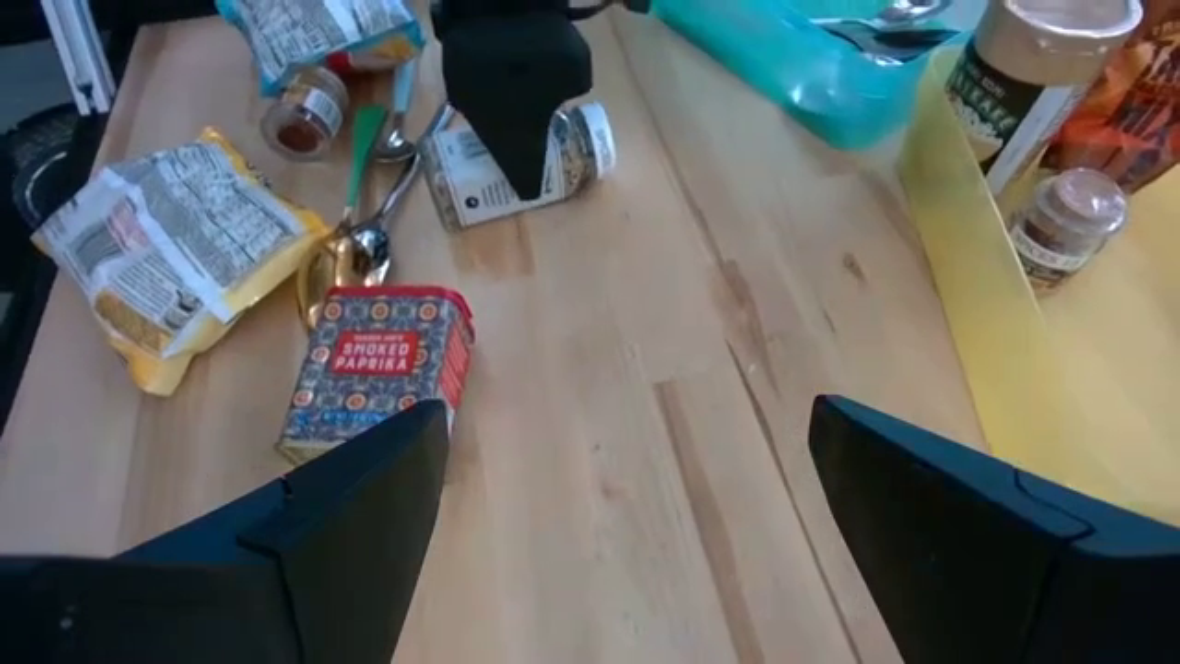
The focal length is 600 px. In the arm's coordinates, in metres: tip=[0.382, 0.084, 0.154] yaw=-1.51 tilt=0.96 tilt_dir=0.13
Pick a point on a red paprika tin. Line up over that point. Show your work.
Red paprika tin: pixel (378, 369)
Where the gripper would land: (652, 598)
Error right in the image: about -0.112 m
Error up in the image: about 0.083 m
Image right, in the arm's axes = (cos(yaw), sin(yaw)) = (cos(-1.51), sin(-1.51)) = (0.061, -0.998)
Image up, in the arm's axes = (-sin(yaw), cos(yaw)) = (0.998, 0.061)
Move = error right * image right + error up * image up = -0.112 * (0.061, -0.998) + 0.083 * (0.998, 0.061) = (0.076, 0.117) m
Target = tip + move = (0.382, 0.084) + (0.076, 0.117) = (0.458, 0.201) m
Length of the move = sqrt(0.076^2 + 0.117^2) = 0.140 m
Lined up before the move (within 0.02 m)? 0.140 >= 0.02, so no
